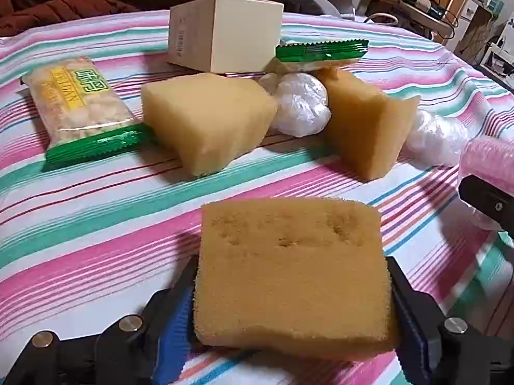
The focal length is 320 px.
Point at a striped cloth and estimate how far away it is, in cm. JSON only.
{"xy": [39, 228], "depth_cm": 11.0}
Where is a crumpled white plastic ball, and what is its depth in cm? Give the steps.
Pixel: (301, 103)
Opposite edges: (297, 72), (302, 137)
Span in the image = sqrt((302 - 297)**2 + (137 - 72)**2) = 65 px
Physical span ~ 4.2 cm
Depth = focal length * physical span / span in the image = 320 * 4.2 / 65 = 20.7 cm
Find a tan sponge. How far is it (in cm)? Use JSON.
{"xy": [292, 270], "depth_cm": 9.7}
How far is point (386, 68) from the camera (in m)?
0.40
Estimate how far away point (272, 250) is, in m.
0.10
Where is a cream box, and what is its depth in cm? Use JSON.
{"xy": [226, 34], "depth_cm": 17.9}
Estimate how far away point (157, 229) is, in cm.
13.3
